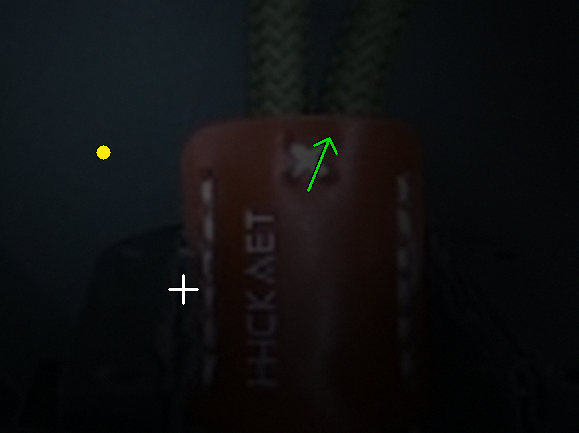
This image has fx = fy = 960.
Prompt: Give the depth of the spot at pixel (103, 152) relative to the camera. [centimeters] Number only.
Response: 19

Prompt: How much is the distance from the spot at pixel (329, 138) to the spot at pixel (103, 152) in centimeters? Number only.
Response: 11

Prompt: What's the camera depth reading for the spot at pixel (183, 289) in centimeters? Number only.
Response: 9

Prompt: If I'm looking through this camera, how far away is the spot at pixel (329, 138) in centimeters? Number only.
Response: 9

